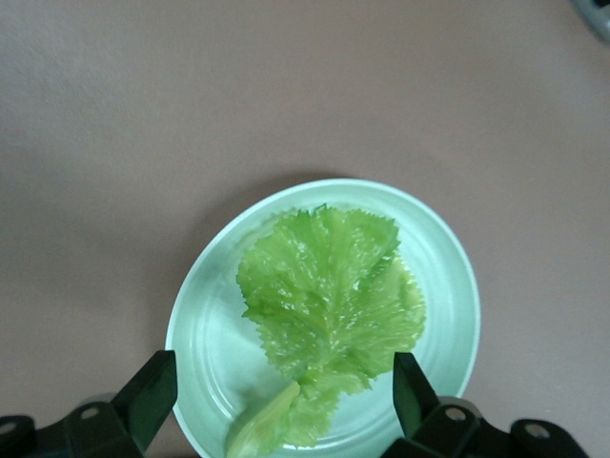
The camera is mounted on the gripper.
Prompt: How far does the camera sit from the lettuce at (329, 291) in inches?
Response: The depth is 8.6 inches.

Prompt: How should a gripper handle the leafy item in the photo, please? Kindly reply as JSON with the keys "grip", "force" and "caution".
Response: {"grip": "pinch the thick pale stem end", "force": "light", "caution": "avoid tearing or crushing the soft leaf"}

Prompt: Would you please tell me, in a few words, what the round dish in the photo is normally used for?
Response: Holding or serving food

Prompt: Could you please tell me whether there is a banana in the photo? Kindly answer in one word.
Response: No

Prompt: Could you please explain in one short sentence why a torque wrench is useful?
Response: It lets you tighten a bolt to a set torque, so it is neither too loose nor too tight.

